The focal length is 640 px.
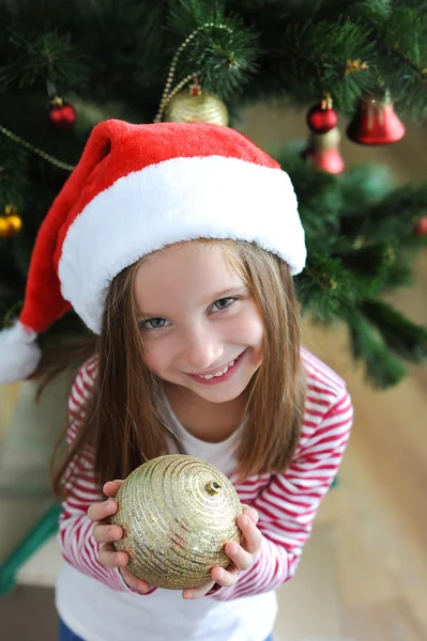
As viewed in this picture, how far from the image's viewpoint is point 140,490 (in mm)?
555

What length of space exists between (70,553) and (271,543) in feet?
0.83

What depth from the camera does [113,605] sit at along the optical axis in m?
0.83

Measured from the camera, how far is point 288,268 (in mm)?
712

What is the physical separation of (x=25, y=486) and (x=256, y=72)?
80cm

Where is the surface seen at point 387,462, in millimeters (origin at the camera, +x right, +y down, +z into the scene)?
(396, 322, 1463)

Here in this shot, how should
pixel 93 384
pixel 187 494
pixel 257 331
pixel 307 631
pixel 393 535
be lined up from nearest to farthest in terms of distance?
pixel 187 494 < pixel 257 331 < pixel 93 384 < pixel 307 631 < pixel 393 535

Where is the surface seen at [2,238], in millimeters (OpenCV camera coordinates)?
(-307, -119, 939)

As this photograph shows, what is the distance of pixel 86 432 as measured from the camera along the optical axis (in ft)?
2.65

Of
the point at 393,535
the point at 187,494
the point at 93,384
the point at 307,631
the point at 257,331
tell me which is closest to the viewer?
the point at 187,494

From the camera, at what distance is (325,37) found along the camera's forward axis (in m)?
0.71

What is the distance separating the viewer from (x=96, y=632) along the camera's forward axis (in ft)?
2.77

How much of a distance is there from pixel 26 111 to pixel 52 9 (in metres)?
0.14

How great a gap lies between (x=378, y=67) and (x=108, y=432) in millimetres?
529

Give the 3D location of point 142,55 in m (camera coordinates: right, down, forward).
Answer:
(-0.09, -0.34, 0.82)

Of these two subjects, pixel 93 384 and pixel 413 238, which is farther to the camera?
pixel 413 238

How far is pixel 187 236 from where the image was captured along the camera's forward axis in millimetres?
607

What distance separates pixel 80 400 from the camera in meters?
0.84

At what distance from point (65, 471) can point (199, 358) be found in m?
0.35

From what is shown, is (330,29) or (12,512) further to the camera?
(12,512)

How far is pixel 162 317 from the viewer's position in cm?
65

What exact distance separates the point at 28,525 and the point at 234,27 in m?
0.89

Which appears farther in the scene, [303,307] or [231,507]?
[303,307]
